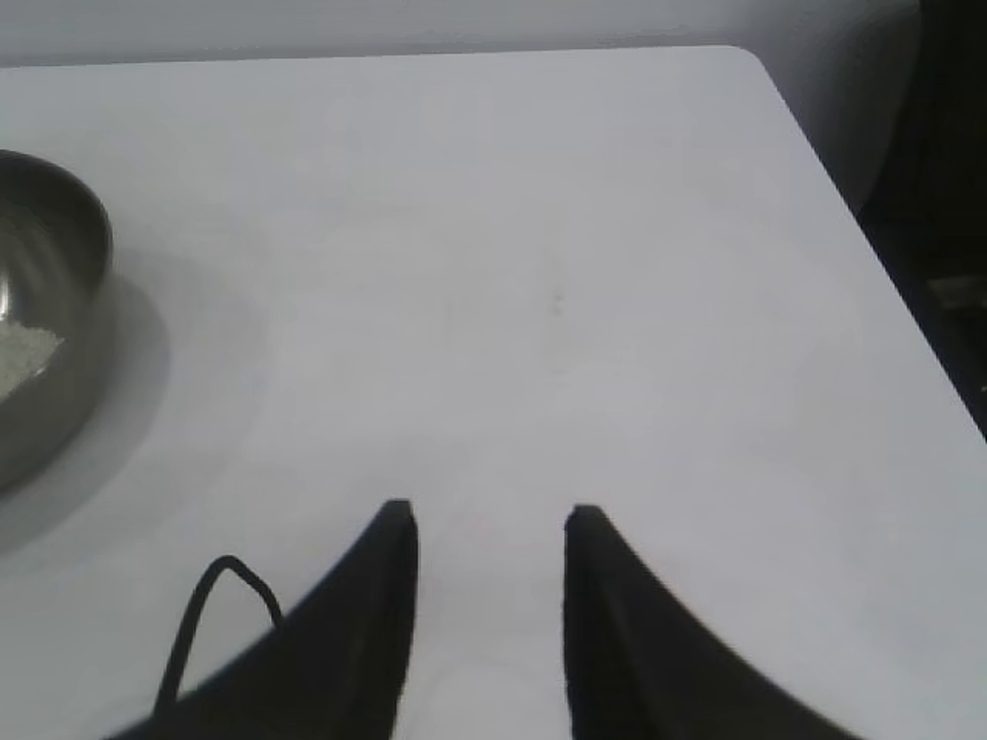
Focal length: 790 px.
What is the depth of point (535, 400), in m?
0.346
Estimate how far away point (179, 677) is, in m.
0.269
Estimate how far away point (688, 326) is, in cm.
37.7
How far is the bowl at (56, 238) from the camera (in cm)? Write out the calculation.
Physical size ~ 11.8 cm
Opposite edges: (57, 167), (57, 452)
Size in the image = 452 - 167 = 285 px
Distance from the camera = focal length * physical size / size in the image = 790 * 11.8 / 285 = 32.7 cm
